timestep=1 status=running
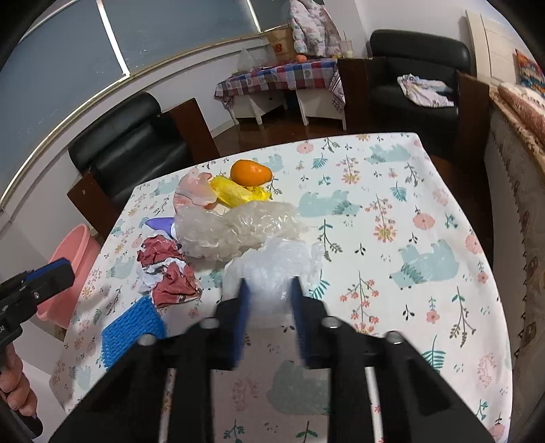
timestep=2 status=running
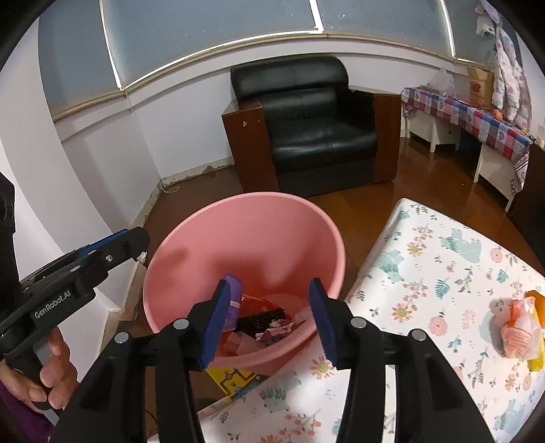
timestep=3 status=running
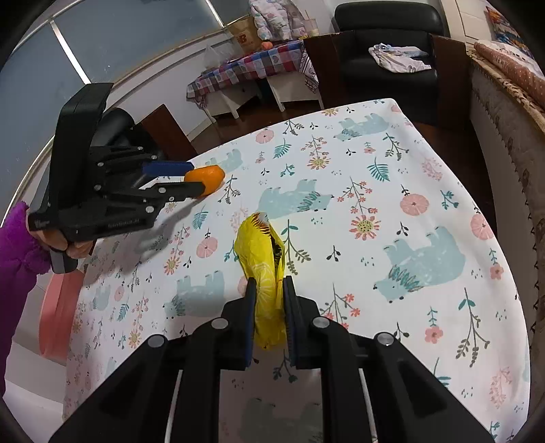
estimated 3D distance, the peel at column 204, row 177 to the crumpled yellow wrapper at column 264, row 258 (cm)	13.3
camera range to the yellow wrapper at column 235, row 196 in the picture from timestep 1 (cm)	21.6
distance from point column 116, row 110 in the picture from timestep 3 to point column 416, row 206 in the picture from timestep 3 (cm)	183.7
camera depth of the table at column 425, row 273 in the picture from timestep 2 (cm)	18.1
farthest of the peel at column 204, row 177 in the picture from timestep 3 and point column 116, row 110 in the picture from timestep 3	point column 116, row 110 in the picture from timestep 3
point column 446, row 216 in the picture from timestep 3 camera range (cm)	10.6
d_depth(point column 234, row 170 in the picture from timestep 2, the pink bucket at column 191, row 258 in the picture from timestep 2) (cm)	130.3
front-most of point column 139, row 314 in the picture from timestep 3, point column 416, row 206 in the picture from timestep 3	point column 416, row 206 in the picture from timestep 3
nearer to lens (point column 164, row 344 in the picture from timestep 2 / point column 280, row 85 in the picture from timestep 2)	point column 164, row 344 in the picture from timestep 2
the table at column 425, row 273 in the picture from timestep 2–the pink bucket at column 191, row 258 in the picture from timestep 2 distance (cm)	30.3
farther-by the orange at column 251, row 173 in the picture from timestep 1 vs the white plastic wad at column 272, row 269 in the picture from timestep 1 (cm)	11.9
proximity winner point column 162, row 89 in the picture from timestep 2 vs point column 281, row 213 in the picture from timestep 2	point column 281, row 213 in the picture from timestep 2
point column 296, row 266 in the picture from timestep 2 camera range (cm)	32.1
